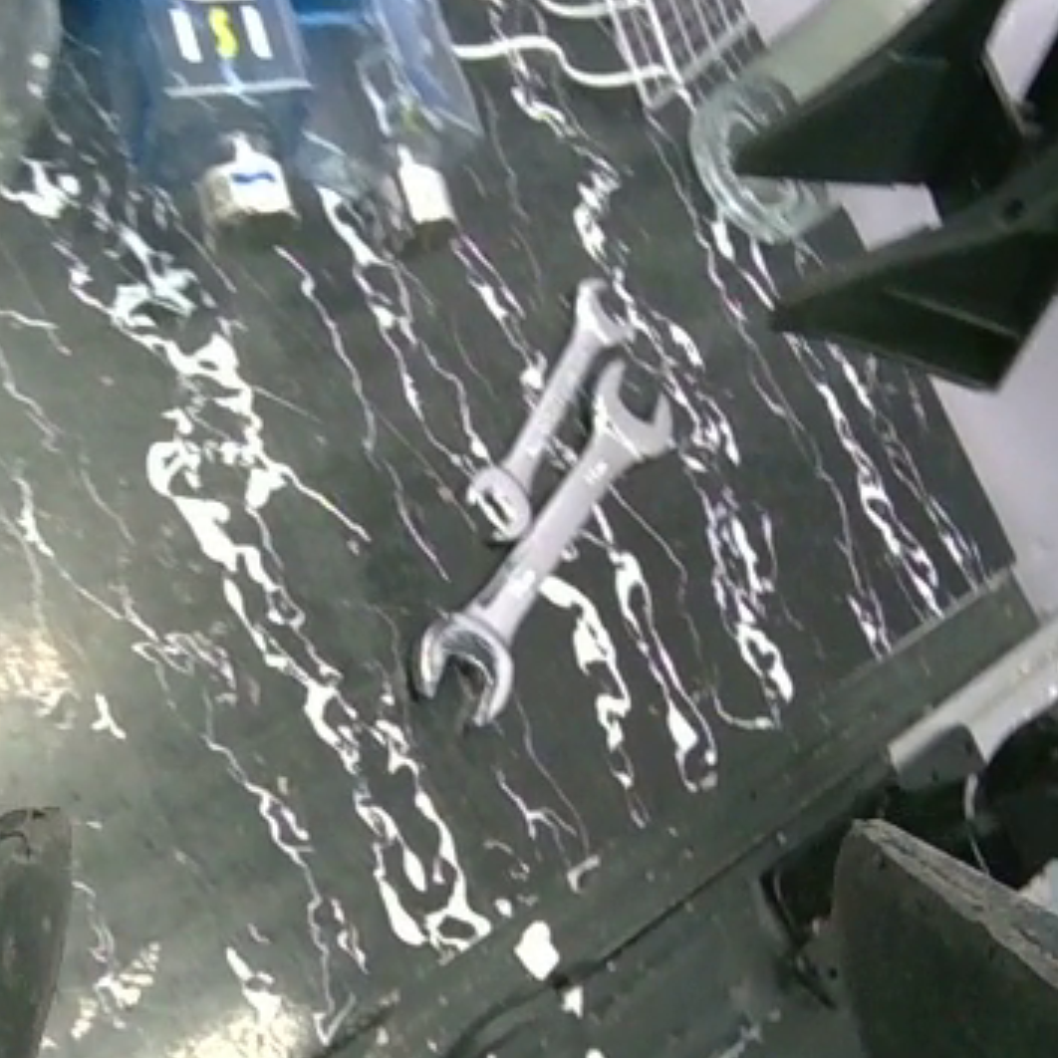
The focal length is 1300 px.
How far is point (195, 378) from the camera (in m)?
0.485
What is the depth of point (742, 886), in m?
0.588
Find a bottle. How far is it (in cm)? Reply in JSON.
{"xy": [204, 55], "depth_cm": 43.6}
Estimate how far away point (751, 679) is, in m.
0.629
